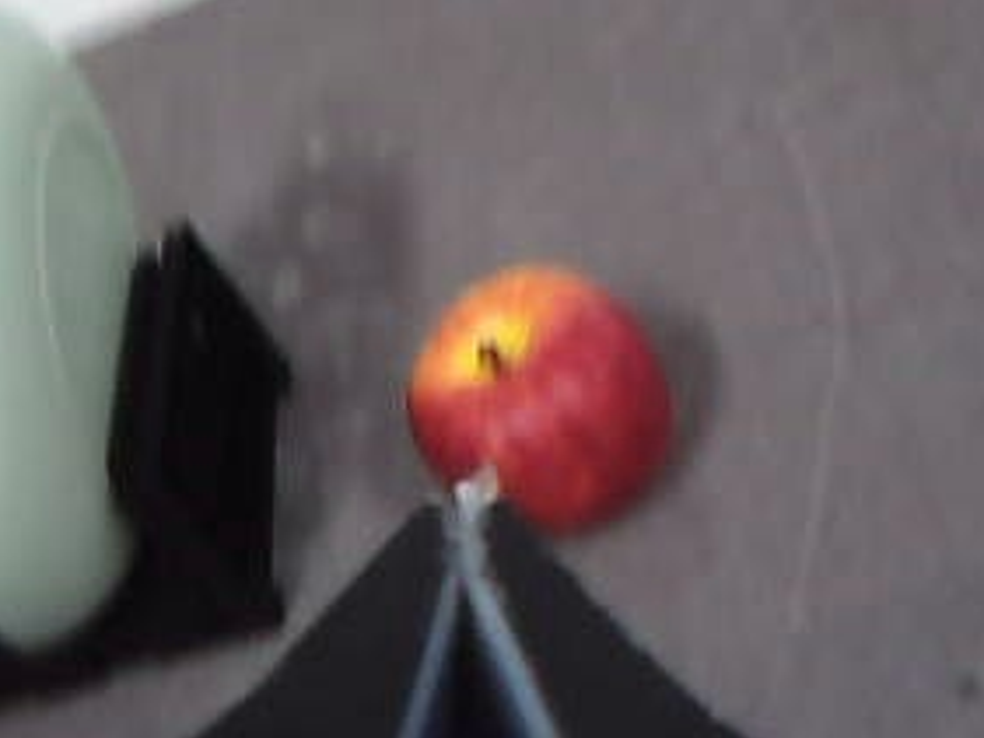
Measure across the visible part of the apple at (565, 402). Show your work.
Physical size ≈ 7.5 cm
Edge pixels: (427, 338), (665, 449)
Apparent size = √((665 − 427)² + (449 − 338)²) = 263 px
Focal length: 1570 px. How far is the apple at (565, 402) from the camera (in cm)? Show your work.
Distance from the camera = focal length × physical size ÷ apparent size = 1570 × 7.5 ÷ 263 = 44.8 cm
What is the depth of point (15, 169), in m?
0.411
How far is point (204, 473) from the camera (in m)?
0.472
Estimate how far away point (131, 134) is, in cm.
73.2
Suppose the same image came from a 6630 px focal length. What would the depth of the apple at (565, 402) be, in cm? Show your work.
Distance from the camera = focal length × physical size ÷ apparent size = 6630 × 7.5 ÷ 263 = 189.1 cm
